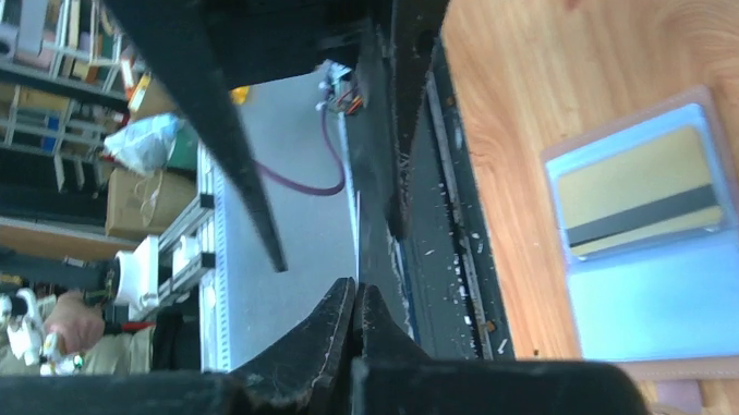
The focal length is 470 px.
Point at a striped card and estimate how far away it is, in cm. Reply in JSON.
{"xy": [638, 188], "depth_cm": 27.5}
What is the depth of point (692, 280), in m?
0.25
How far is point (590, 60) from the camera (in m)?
0.32
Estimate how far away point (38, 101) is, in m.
4.19
